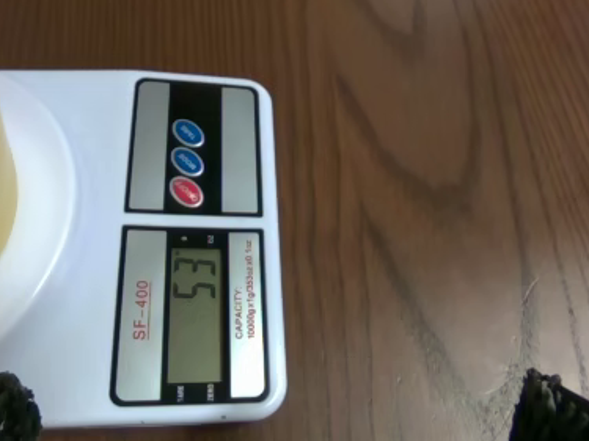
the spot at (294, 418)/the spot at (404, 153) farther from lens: The spot at (404, 153)
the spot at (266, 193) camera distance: 8.6 inches
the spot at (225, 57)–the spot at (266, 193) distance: 3.7 inches
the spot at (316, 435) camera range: 7.6 inches
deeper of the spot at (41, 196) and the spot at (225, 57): The spot at (225, 57)
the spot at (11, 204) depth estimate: 6.5 inches
